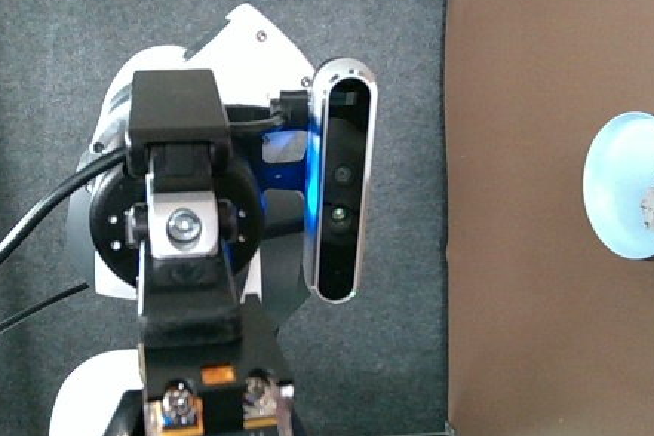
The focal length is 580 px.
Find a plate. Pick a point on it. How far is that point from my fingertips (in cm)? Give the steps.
Where the fingertips would meet: at (213, 426), depth ≈ 16.4 cm
Plate: at (631, 147), depth ≈ 72.0 cm
Ahead = object depth - fingertip depth = 72.0 - 16.4 = 55.6 cm
Right of the fingertips ≈ 49.1 cm
Down from the fingertips ≈ -14.9 cm
Straight-line distance = √(ahead² + right² + down²) = √(55.6² + 49.1² + (-14.9)²) = 75.7 cm
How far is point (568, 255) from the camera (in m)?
0.892
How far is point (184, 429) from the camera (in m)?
0.118
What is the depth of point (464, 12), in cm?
122.1
